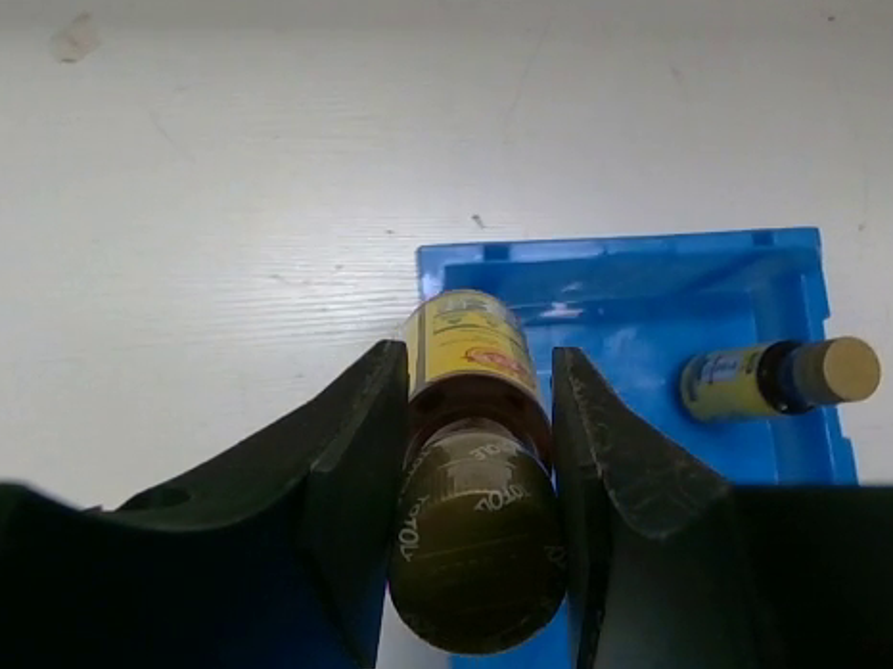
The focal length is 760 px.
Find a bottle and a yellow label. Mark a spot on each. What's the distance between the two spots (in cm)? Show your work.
Bottle: at (786, 376), depth ≈ 35.1 cm
Yellow label: at (719, 386), depth ≈ 40.4 cm
Difference across the image ≈ 2.0 cm
Depth difference = 40.4 − 35.1 = 5.3 cm
Total distance = √(difference across the image² + depth difference²) = √(2.0² + 5.3²) = 5.7 cm
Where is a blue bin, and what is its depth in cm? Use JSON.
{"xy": [642, 303], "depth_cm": 47.2}
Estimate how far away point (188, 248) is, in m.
0.437
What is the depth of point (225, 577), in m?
0.051
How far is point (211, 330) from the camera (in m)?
0.430
